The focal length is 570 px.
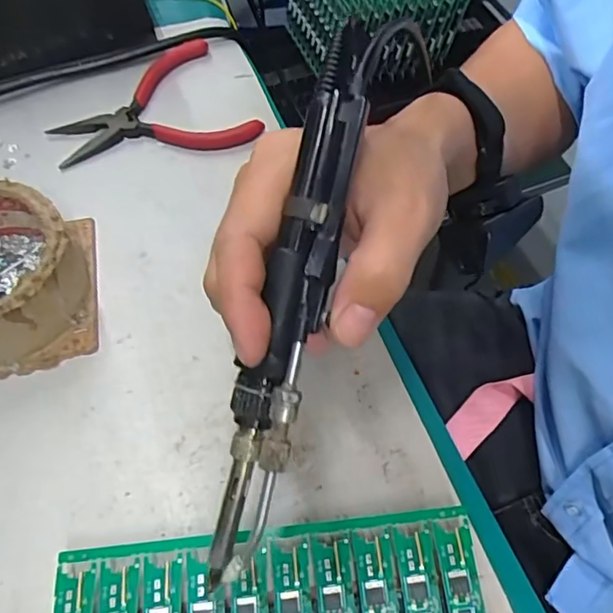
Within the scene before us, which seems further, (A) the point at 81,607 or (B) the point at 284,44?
(B) the point at 284,44

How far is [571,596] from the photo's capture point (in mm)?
387

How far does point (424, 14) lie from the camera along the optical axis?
0.699 meters

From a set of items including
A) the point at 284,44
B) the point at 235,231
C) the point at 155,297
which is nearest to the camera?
the point at 235,231

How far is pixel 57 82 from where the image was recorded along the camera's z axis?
0.389m

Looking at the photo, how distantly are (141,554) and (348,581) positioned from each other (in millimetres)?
84

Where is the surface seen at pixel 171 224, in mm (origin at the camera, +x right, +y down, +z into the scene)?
(-79, -48, 340)

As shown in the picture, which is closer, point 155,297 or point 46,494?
point 46,494

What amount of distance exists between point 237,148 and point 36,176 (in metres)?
0.121

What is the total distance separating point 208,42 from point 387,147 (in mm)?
228

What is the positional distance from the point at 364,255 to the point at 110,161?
8.83 inches

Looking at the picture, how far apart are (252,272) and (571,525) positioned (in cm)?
31.7

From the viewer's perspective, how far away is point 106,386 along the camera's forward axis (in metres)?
0.288

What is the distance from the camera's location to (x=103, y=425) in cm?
27.8

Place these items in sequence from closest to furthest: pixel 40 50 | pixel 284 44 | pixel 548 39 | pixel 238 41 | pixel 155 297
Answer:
pixel 155 297 < pixel 548 39 < pixel 40 50 < pixel 238 41 < pixel 284 44

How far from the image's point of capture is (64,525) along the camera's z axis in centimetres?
25.4

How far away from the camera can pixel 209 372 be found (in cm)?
29.1

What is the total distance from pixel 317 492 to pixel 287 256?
0.377ft

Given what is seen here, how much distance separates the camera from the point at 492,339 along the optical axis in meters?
0.505

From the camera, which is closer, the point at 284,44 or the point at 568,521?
the point at 568,521

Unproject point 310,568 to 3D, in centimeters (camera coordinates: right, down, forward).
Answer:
(0.2, 10.5, 22.9)

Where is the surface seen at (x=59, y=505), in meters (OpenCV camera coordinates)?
(-0.109, 0.088, 0.259)

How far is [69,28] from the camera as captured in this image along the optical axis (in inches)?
15.07
